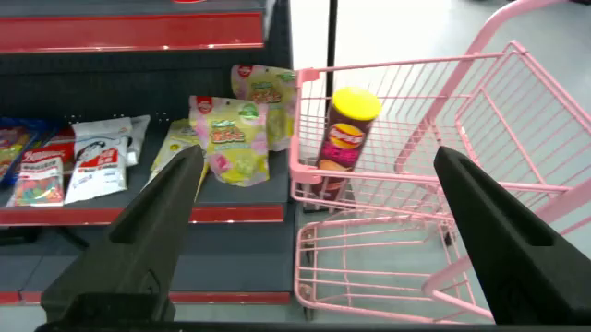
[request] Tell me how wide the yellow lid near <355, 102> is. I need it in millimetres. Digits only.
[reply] 69
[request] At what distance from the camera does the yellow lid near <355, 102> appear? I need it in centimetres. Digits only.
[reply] 43.0
